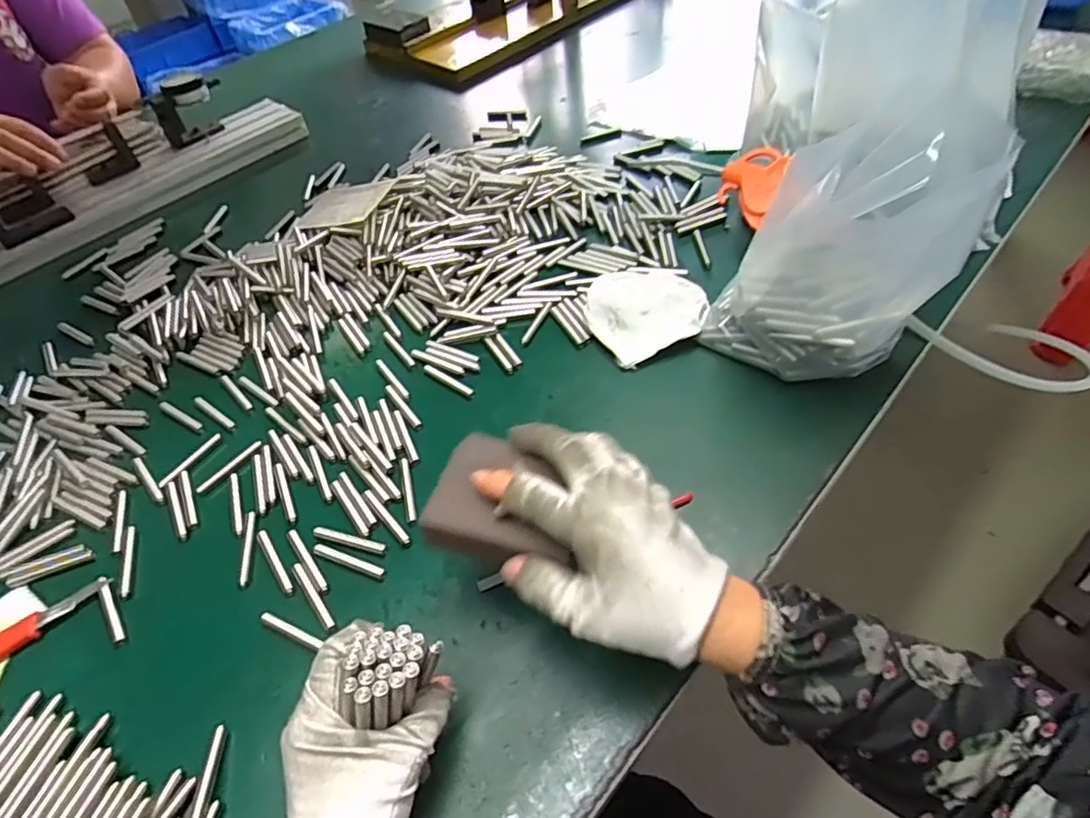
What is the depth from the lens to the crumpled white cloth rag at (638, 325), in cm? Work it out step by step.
Opposite edges: (583, 309), (708, 309)
Actual span across the view ≈ 11.0 cm
Apparent span = 708 − 583 = 125 px
Focal length ≈ 590 px
Depth = focal length × actual span ÷ apparent span = 590 × 11.0 ÷ 125 = 51.9 cm
